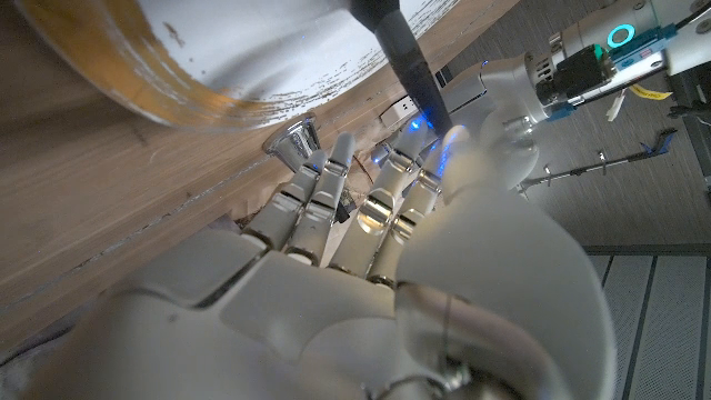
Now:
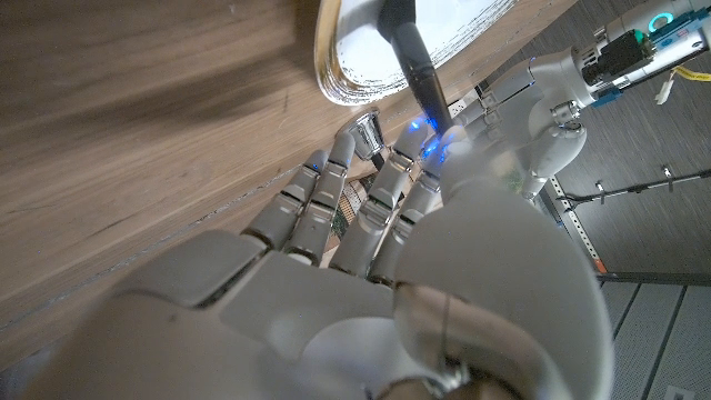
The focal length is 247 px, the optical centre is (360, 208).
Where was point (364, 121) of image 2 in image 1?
[297, 130]
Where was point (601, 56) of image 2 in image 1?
[558, 72]
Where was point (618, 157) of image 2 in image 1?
[563, 142]
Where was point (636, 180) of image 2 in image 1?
[576, 164]
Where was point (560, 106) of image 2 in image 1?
[513, 120]
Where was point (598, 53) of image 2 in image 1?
[553, 67]
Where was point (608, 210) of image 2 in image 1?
[553, 191]
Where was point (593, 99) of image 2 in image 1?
[546, 115]
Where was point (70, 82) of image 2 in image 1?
out of view
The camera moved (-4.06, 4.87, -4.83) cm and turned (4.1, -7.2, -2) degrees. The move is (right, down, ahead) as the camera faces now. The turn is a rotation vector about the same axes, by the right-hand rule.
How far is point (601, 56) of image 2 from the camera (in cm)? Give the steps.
Match in image 1: (558, 72)
Lens distortion: small, but non-square pixels can throw off triangulation
Depth by eye ≈ 22.0 cm
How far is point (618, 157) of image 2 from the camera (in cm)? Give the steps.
Match in image 1: (563, 142)
Lens distortion: small
Corrected for the turn = (563, 142) rotated by (-4.1, 7.2, 2) degrees = (619, 162)
Disparity in y = 162 − 157 = 5 px, too small to triangulate
Depth by eye ≈ 152.4 cm
